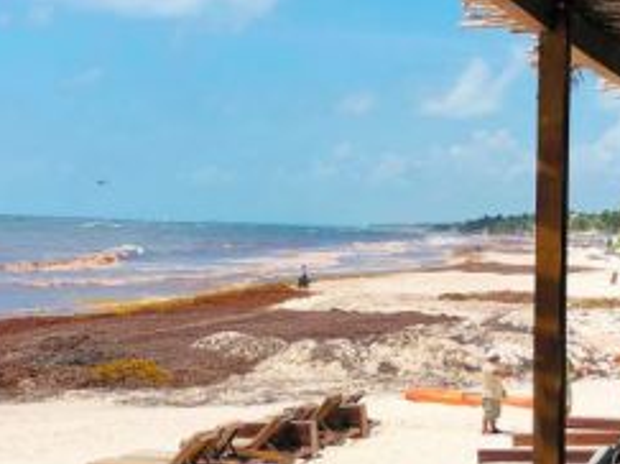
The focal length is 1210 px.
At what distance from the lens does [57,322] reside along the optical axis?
30307 mm

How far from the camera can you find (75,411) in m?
18.6

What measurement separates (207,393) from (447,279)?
29223 mm

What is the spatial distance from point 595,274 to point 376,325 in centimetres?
2398

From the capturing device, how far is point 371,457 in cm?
1371

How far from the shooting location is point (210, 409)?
19.0 metres

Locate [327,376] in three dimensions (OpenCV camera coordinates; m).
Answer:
(0.32, 2.61, 21.87)

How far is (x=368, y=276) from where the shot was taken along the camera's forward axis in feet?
172

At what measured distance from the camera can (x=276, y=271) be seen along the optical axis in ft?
194

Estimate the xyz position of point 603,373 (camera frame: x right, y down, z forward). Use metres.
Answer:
(5.24, 2.52, 21.15)

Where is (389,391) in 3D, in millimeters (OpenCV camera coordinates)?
(1311, 2653, 19991)

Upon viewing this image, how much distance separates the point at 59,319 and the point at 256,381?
10.7 meters

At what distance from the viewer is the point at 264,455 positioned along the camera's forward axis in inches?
532

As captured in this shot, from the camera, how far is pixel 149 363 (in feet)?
74.4

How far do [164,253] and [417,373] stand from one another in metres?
59.6

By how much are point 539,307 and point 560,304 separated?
8 cm

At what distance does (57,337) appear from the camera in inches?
1035
